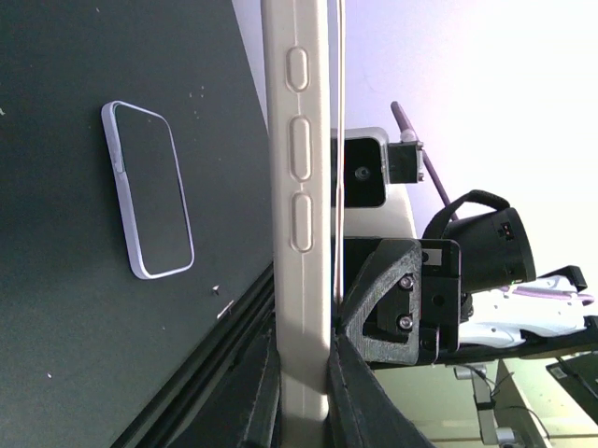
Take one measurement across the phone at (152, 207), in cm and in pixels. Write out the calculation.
True size ≈ 15.1 cm
Edges: (133, 106), (166, 275)
Apparent size = √((166 - 133)² + (275 - 106)²) = 172 px
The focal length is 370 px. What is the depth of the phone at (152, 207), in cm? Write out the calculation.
Distance = focal length · true size / apparent size = 370 · 15.1 / 172 = 32.5 cm
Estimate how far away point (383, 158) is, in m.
0.199
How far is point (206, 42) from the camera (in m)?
0.511
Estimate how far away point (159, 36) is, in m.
0.400
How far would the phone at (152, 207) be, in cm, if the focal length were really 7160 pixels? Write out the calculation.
Distance = focal length · true size / apparent size = 7160 · 15.1 / 172 = 628.6 cm
